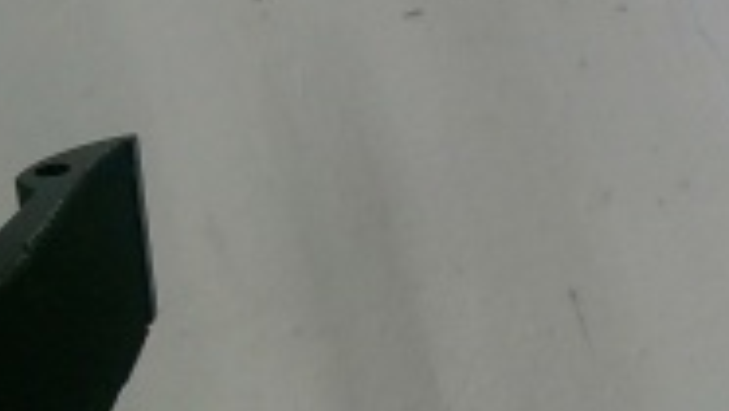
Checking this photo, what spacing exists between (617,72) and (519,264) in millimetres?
59

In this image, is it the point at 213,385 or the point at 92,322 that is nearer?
the point at 92,322

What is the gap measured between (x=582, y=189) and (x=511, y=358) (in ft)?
0.156

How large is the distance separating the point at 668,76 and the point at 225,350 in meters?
0.138

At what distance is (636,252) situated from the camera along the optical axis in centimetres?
22.3

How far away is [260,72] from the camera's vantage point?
22.1cm

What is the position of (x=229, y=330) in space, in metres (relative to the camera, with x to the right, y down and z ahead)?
(-0.033, 0.030, 0.214)

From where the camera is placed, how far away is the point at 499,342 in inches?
8.57

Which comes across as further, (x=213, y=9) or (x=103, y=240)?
(x=213, y=9)

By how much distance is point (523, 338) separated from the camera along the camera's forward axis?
0.218 m

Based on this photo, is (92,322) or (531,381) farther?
(531,381)

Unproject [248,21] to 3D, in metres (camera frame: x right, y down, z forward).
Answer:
(-0.030, -0.049, 0.222)

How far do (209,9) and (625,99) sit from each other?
11.4 centimetres

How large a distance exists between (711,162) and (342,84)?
0.333 ft

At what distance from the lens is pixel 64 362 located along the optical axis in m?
0.082

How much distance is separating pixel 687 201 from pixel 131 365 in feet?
0.560

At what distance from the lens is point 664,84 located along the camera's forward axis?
0.228 m

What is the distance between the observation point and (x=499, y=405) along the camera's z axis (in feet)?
0.709

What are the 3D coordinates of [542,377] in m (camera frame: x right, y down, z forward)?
(0.045, 0.043, 0.217)

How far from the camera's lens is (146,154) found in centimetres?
21.7

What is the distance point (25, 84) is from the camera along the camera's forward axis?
217 mm
